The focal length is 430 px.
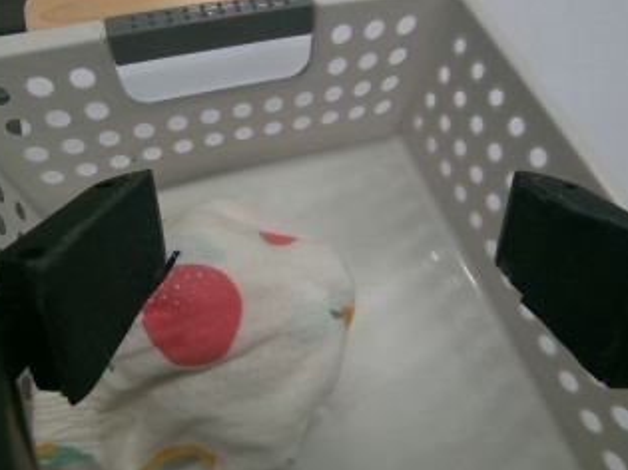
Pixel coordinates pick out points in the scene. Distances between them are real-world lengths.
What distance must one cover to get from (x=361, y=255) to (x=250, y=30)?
10.9cm

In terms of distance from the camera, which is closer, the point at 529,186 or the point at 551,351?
the point at 529,186

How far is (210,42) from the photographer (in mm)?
163

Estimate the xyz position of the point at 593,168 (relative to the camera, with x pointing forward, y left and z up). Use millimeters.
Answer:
(141, -90, 21)

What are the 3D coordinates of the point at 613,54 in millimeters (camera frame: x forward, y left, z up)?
(301, -205, 124)

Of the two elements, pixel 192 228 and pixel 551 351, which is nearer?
pixel 192 228

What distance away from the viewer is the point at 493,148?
17.9 cm

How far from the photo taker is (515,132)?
16.6 centimetres

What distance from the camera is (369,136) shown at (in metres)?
0.239

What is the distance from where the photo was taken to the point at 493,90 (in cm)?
17.2

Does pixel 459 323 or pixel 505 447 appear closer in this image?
pixel 505 447

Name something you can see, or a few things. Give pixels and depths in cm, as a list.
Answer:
- basket [515, 124]: 16.5 cm

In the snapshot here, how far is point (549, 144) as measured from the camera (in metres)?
0.154

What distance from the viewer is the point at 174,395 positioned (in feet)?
0.424

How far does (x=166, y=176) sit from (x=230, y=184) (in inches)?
1.24

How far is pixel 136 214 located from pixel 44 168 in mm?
124

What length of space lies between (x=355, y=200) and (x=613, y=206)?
0.146 m

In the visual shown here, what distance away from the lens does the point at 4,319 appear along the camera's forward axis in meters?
0.063
